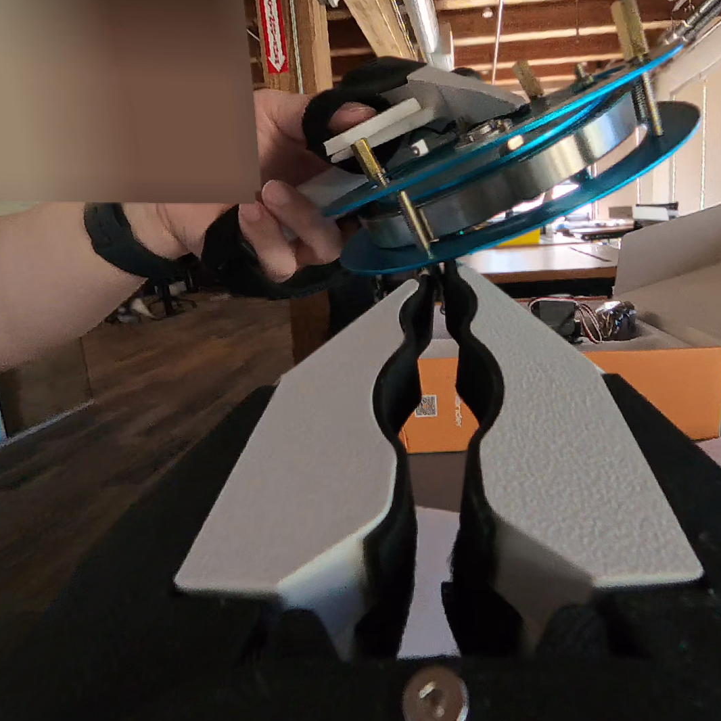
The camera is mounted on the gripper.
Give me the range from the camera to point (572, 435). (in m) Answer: Around 0.081 m.
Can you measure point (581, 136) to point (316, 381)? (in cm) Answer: About 9.1 cm.
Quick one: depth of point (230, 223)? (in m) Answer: Looks like 0.255 m.
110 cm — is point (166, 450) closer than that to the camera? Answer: Nope.
